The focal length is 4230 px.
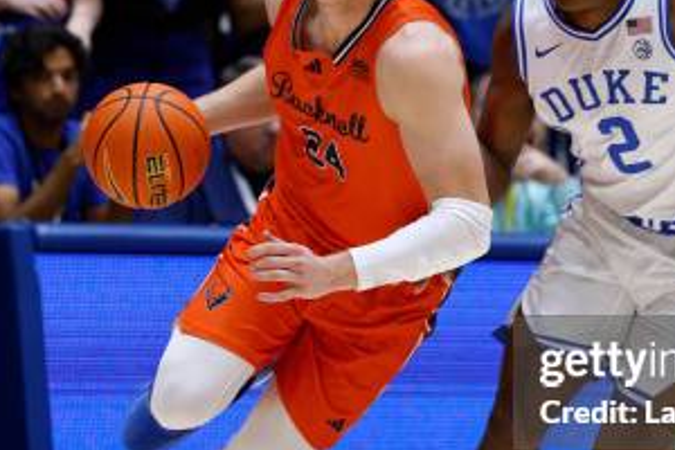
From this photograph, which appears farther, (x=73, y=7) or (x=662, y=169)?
(x=73, y=7)

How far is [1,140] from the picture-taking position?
1551 centimetres

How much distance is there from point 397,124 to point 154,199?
667 mm

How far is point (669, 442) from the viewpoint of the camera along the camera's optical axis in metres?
11.8

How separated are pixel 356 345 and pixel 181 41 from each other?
5947 millimetres

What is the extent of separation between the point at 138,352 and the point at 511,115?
3.13m

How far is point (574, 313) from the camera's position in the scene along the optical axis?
11519 millimetres

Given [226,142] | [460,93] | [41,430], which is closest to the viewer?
[460,93]

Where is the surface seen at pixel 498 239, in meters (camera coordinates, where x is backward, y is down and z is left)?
(-14.98, 0.05, -0.57)

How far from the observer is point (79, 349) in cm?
1432

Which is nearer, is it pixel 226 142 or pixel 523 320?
pixel 523 320

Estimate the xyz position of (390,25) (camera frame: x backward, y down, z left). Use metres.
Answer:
(-10.77, -0.51, -0.13)

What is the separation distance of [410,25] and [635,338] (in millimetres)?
1381

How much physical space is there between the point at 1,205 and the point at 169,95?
442 centimetres

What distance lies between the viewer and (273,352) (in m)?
11.0

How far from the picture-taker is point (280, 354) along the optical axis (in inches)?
437

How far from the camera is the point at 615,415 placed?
11838 millimetres

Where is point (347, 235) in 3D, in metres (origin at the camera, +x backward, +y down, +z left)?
(-11.05, 0.03, -0.03)

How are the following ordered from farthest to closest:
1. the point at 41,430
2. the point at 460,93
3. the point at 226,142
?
the point at 226,142 > the point at 41,430 > the point at 460,93

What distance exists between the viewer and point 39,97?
15.5m

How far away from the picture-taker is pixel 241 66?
16.6m

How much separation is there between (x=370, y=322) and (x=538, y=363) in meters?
0.67
